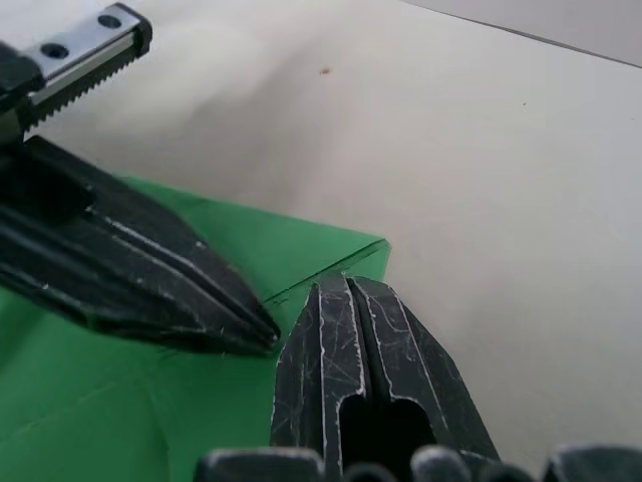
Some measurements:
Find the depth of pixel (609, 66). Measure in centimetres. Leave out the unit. 15.8
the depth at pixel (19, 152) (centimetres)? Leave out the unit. 9.0
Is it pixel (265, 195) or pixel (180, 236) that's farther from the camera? pixel (265, 195)
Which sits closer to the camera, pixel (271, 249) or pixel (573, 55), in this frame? pixel (271, 249)
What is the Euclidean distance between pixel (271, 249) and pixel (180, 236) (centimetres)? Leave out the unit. 3.2
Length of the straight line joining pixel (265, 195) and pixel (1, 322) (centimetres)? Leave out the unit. 8.3
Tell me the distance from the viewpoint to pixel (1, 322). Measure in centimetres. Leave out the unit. 10.8
